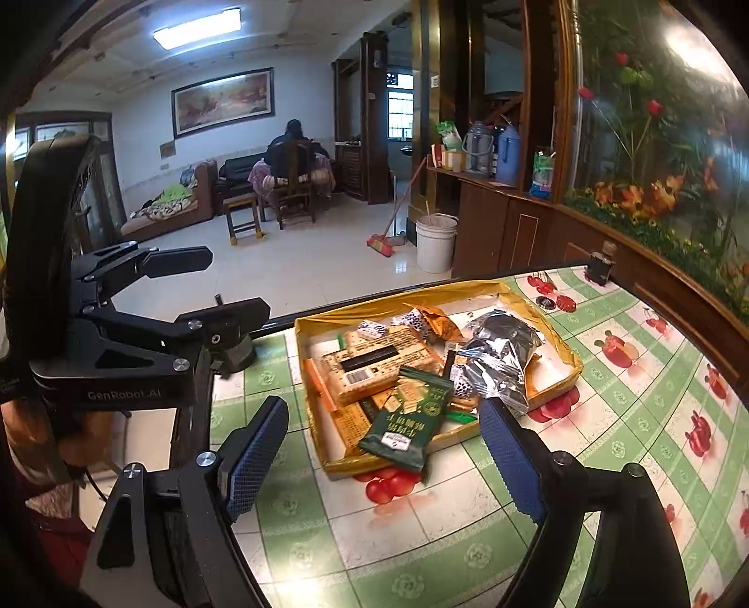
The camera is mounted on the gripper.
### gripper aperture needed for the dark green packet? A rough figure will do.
0.05 meters

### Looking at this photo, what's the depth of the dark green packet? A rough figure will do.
0.21 meters

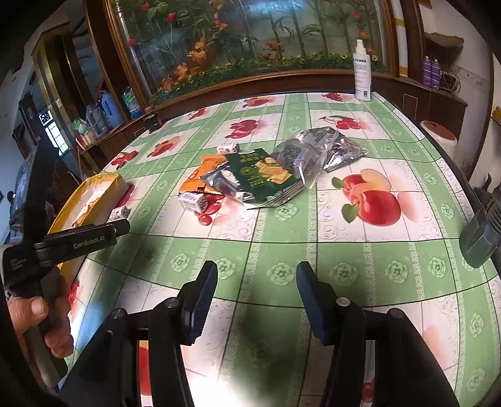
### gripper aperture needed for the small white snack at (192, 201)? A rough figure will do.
0.02 meters

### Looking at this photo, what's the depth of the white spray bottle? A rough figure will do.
0.37 meters

